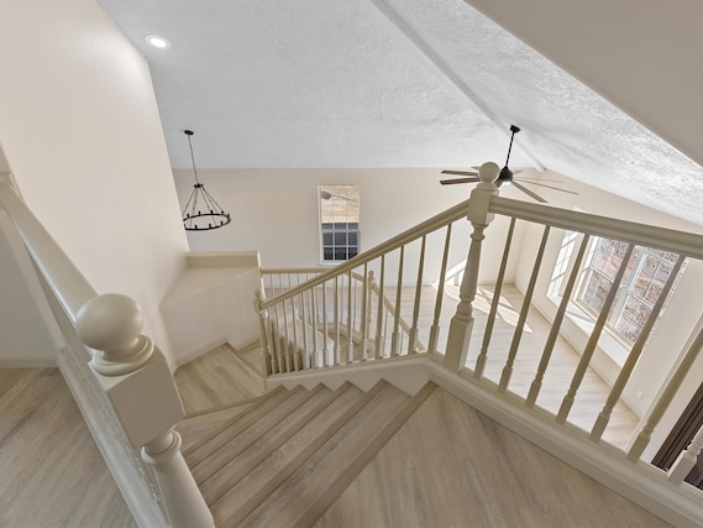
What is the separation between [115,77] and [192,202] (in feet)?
12.9

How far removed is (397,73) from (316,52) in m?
0.79

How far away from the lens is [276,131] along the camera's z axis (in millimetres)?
4501

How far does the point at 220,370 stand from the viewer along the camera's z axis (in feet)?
11.9

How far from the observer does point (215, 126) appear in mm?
4403

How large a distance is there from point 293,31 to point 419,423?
302 centimetres

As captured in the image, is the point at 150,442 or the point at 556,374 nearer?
the point at 150,442

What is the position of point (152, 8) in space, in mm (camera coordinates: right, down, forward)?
(-1544, -1980, 2532)

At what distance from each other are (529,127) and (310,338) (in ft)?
10.2

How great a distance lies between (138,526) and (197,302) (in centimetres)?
278

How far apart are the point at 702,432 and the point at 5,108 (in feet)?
9.92

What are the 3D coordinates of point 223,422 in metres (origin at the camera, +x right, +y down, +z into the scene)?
(-1.08, 1.33, 2.76)

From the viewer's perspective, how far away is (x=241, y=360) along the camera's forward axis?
3.79 m

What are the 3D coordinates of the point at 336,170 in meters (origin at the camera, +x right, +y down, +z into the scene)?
(-0.29, -1.77, 6.21)

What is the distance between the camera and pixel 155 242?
3.20 meters

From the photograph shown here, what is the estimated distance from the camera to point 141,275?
2891 mm

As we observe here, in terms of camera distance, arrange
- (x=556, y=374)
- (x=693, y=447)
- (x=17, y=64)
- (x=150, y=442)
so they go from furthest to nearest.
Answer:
(x=556, y=374) > (x=17, y=64) > (x=693, y=447) > (x=150, y=442)

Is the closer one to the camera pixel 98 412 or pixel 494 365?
pixel 98 412

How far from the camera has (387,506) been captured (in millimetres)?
1157

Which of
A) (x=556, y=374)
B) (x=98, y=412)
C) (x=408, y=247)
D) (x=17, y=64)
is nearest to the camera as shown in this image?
(x=98, y=412)

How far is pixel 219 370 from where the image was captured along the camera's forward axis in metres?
3.62

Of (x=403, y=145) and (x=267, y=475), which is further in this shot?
(x=403, y=145)

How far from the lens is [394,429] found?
1.43 m
